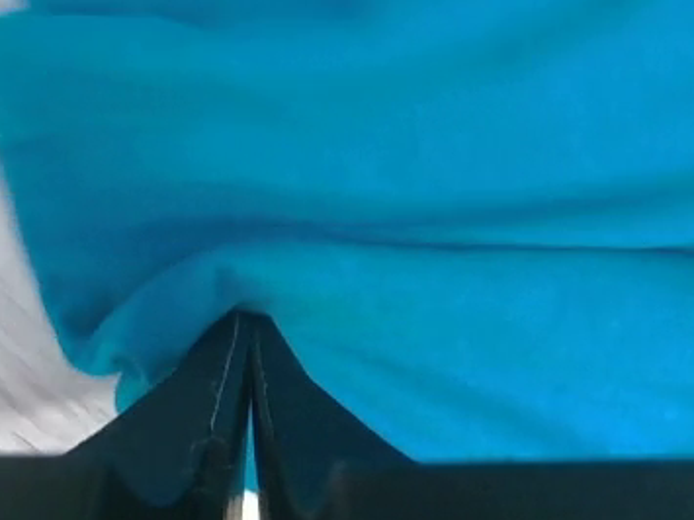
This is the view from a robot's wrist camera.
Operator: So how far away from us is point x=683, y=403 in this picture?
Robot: 192 mm
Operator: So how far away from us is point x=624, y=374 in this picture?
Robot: 180 mm
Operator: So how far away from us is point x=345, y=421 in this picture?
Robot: 91 mm
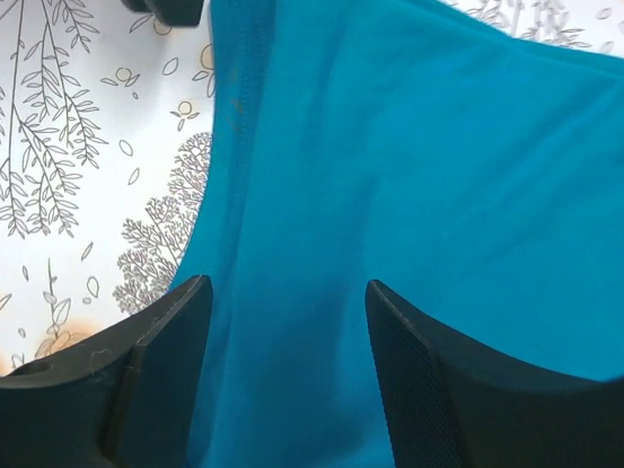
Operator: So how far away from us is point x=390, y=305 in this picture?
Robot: 115 mm
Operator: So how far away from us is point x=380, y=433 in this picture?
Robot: 182 mm
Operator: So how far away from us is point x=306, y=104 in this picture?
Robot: 185 mm
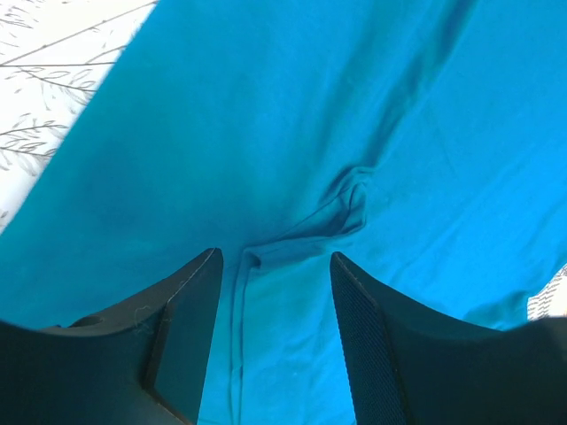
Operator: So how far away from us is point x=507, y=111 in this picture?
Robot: 189 mm
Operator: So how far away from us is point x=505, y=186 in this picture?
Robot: 211 mm
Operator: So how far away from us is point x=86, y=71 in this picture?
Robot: 126 mm
